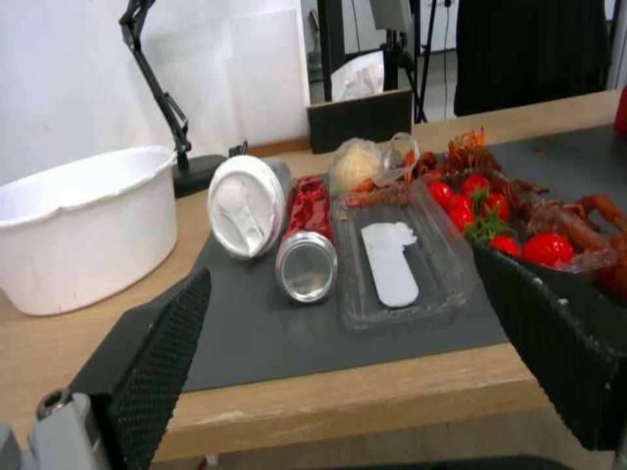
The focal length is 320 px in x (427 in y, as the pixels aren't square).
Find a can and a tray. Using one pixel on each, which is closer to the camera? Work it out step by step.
Can: at (305, 252), depth: about 27.7 cm
Tray: at (392, 267), depth: about 31.3 cm
Compare the depths: 27.7 < 31.3
Closer: can
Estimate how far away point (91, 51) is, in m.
0.746
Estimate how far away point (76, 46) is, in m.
0.741
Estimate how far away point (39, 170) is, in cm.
82.2
